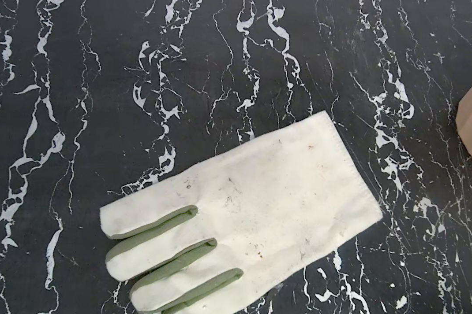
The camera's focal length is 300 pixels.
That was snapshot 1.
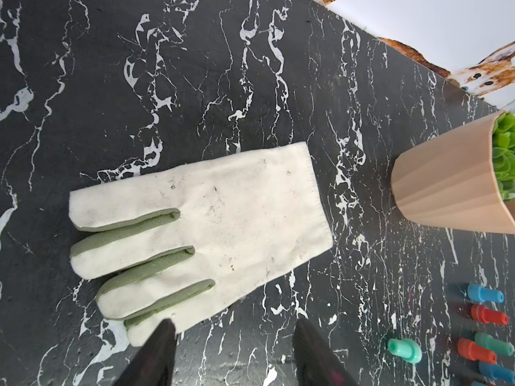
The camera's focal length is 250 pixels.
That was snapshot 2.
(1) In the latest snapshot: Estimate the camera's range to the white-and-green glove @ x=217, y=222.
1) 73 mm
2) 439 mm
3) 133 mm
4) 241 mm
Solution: 4
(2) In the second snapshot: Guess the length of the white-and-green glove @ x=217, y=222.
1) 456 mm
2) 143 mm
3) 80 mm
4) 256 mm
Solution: 4
